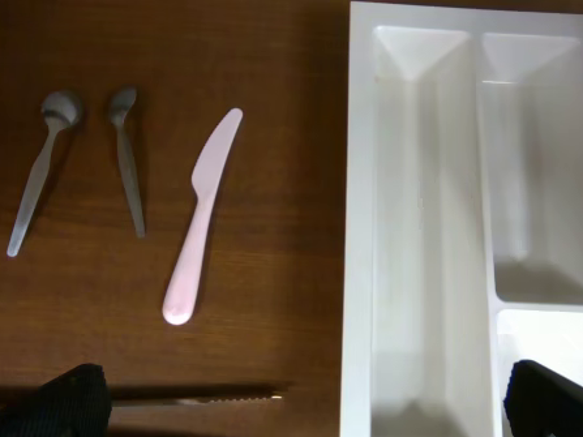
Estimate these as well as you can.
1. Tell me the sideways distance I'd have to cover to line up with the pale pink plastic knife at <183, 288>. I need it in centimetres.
9.0 centimetres to the left
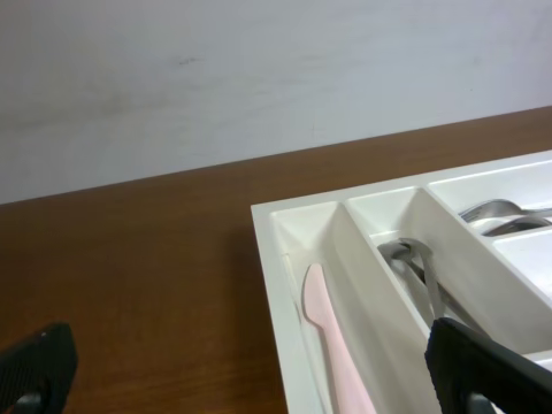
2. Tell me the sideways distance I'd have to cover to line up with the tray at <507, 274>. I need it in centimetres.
17.8 centimetres to the right
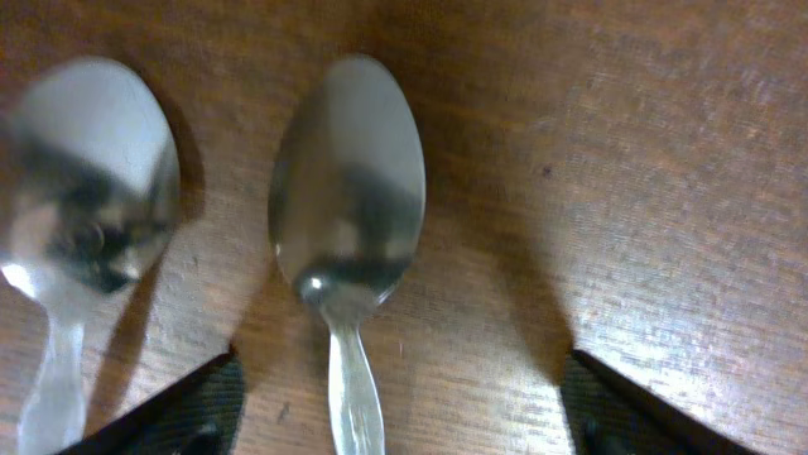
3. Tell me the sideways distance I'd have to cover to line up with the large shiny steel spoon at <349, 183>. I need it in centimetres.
0.9 centimetres to the left
